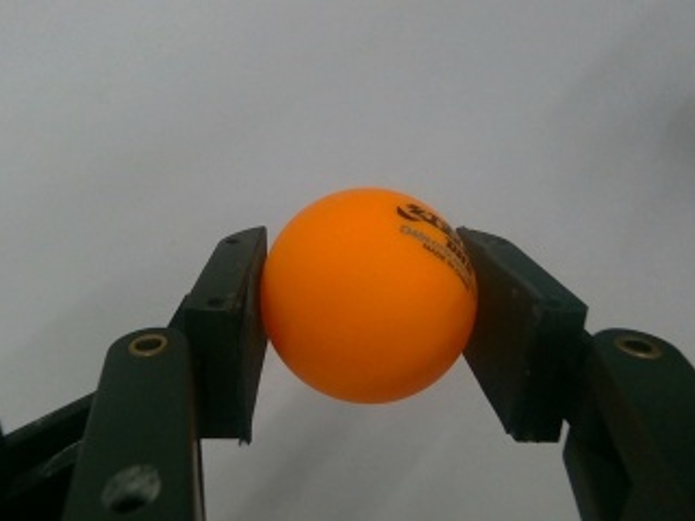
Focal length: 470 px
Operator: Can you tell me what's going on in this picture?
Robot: An orange ping-pong ball with dark printing on it is held between two dark gripper jaws against a plain pale grey background.
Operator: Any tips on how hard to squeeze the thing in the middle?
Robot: Grip it lightly to avoid denting it
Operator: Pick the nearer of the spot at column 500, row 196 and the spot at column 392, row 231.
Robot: spot at column 392, row 231
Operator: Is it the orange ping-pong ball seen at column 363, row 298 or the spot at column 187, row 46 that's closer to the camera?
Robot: orange ping-pong ball seen at column 363, row 298
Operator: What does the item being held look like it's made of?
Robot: Thin, smooth plastic
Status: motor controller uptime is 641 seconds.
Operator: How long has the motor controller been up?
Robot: 641 seconds
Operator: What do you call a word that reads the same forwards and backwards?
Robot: A palindrome
